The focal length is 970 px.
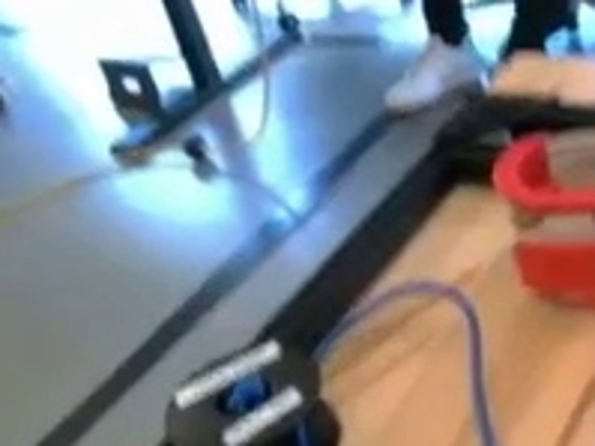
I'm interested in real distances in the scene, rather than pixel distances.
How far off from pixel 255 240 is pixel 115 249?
37.3 cm

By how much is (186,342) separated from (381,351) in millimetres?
1730

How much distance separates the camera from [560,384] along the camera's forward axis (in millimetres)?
428

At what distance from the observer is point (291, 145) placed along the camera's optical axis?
9.620ft

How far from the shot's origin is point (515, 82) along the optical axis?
0.69 m

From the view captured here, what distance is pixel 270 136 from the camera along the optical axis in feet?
9.93

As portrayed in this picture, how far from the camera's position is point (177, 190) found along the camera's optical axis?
2853 millimetres

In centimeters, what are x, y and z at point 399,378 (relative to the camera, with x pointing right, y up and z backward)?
(4.9, -7.5, -46.8)

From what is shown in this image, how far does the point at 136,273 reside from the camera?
2.50m

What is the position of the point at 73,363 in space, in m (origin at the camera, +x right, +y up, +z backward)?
(-0.461, -0.306, -2.225)

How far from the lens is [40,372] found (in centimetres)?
223.3

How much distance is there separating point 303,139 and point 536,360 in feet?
8.27

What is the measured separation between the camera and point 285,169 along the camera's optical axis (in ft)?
9.22

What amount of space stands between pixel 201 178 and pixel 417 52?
0.90m

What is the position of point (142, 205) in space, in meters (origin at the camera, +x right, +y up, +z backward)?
(-0.397, 0.039, -2.827)

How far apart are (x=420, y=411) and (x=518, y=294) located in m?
0.09

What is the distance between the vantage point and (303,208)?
2.60 meters
